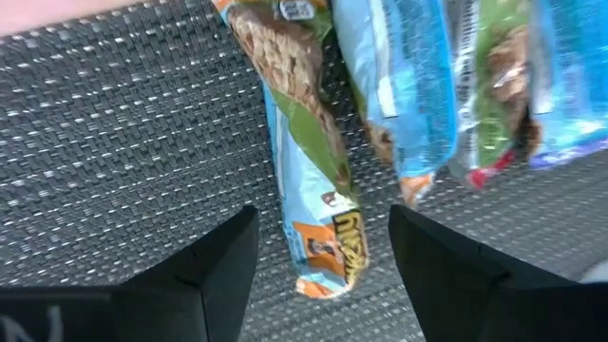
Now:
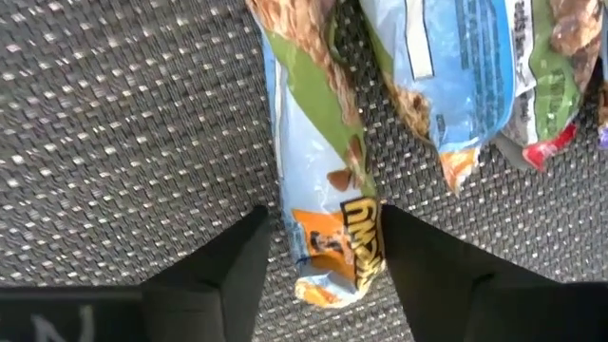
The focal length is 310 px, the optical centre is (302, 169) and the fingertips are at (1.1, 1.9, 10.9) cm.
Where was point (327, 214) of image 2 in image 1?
[321, 226]
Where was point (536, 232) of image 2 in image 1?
[482, 236]
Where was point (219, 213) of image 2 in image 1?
[220, 219]
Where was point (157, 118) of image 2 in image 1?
[170, 140]
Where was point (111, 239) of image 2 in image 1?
[126, 242]
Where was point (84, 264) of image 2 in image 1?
[101, 263]
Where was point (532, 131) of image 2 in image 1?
[475, 159]
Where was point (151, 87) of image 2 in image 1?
[166, 115]
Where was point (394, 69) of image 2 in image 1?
[367, 109]
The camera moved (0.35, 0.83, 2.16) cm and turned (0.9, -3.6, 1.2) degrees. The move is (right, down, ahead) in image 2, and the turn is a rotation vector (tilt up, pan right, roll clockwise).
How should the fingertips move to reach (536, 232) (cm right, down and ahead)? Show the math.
Same point in image 1: (482, 236)
Lens distortion: small
Without the rotation = (482, 236) rotated by (-0.9, 3.6, -1.2) degrees = (511, 240)
Shift in x = 511 - 536 = -25 px
Pixels from centre = 511 - 302 = 209 px
Depth = (focal length * move right - pixels from centre * move ahead) / shift = (310 * 0.35 - 209 * 2.16) / (-25) = (108.5 - 451.44) / (-25) = -342.94 / (-25) = 13.7 cm
Right of the camera ≈ 10.5 cm
Down from the camera ≈ 2.8 cm
From the fingertips = (right, down, depth) - fingertips = (10.5, 2.8, 13.7) - (1.1, 1.9, 10.9) = (9.4, 0.9, 2.8) cm
Between the fingers? no
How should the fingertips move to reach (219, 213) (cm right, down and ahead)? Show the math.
Same point in image 1: (220, 219)
Lens distortion: small
Without the rotation = (220, 219) rotated by (-0.9, 3.6, -1.2) degrees = (241, 225)
Shift in x = 241 - 219 = 22 px
Pixels from centre = 241 - 302 = -61 px
Depth = (focal length * move right - pixels from centre * move ahead) / shift = (310 * 0.35 - (-61) * 2.16) / 22 = (108.5 - (-131.76)) / 22 = 240.26 / 22 = 10.9 cm
Right of the camera = (x - centre x) * depth / focal length = (219 - 302) * 10.9 / 310 = -2.9 cm
Down from the camera = (y - centre y) * depth / focal length = (213 - 169) * 10.9 / 310 = 1.5 cm
From the fingertips = (right, down, depth) - fingertips = (-2.9, 1.5, 10.9) - (1.1, 1.9, 10.9) = (-4.0, -0.4, 0.0) cm
Between the fingers? maybe
